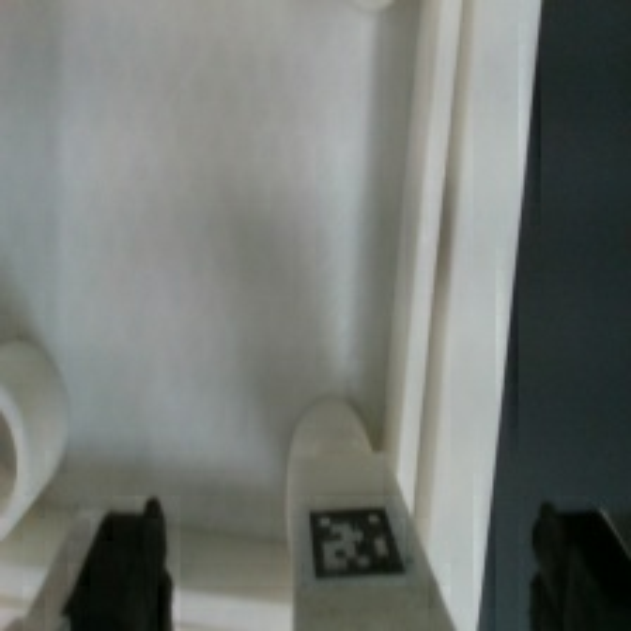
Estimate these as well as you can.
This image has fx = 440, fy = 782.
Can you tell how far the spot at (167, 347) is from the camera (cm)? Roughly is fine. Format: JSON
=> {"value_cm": 16}
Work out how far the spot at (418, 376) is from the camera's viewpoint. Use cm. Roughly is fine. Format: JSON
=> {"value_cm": 14}
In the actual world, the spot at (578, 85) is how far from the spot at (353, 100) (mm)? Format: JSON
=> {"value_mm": 85}
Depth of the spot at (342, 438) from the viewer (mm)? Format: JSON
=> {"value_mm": 147}
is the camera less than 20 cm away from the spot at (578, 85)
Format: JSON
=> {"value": true}
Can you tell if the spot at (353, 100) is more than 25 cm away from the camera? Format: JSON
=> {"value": false}
